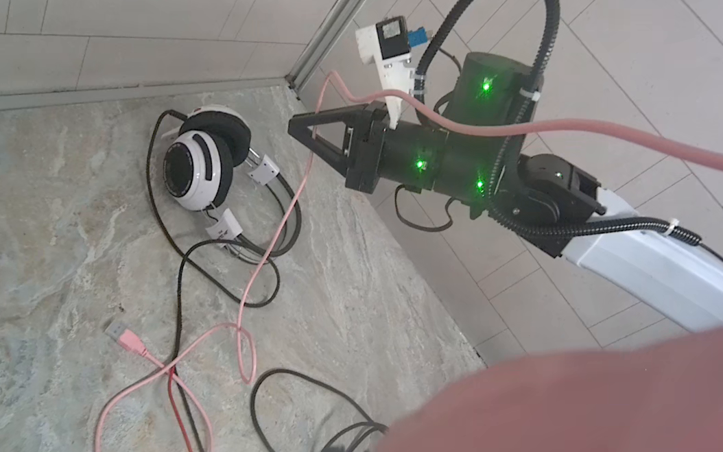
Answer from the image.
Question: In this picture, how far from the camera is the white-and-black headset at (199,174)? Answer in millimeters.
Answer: Roughly 566 millimeters.

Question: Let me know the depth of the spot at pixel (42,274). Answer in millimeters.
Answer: Estimated at 471 millimeters.

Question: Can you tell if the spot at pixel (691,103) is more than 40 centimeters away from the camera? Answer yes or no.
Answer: Yes.

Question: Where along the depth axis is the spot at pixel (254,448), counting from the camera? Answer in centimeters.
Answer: Maybe 51.9 centimeters.

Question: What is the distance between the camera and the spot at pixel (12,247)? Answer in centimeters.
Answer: Approximately 46.3 centimeters.

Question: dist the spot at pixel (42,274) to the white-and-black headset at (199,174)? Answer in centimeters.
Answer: Around 19.3 centimeters, point to point.

